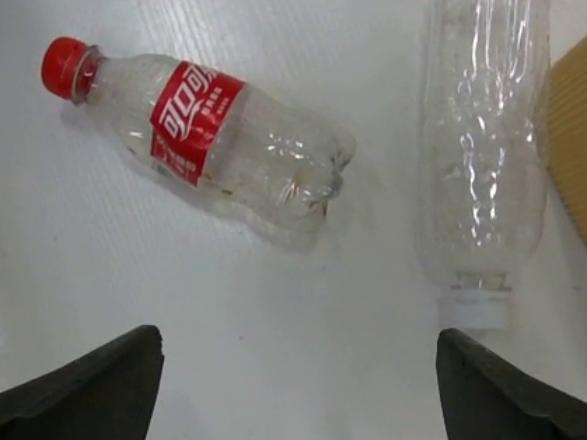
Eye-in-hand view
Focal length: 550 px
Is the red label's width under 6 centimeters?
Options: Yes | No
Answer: Yes
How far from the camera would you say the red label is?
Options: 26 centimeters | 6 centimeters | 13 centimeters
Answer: 26 centimeters
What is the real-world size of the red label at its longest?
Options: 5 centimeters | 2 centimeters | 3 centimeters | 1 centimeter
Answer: 5 centimeters
